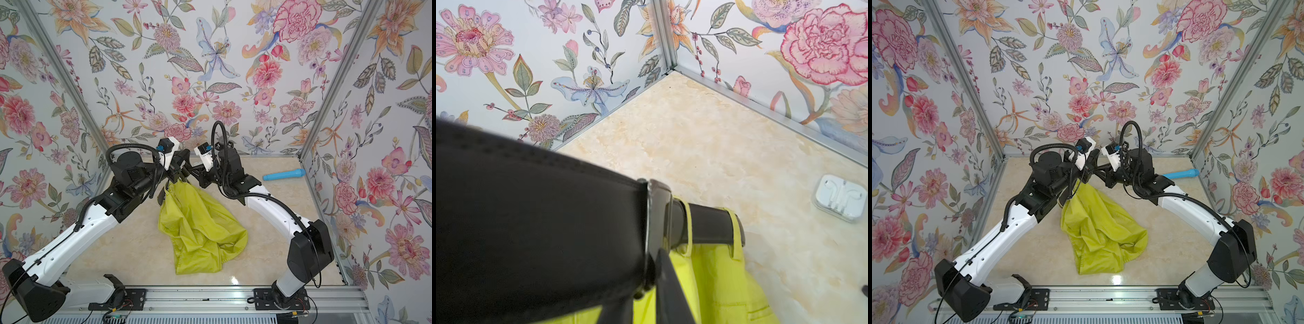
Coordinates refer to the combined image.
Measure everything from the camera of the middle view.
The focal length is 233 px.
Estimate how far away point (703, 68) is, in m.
0.69
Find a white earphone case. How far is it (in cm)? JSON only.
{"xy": [842, 197], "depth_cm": 35.3}
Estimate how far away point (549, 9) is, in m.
0.55
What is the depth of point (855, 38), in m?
0.34
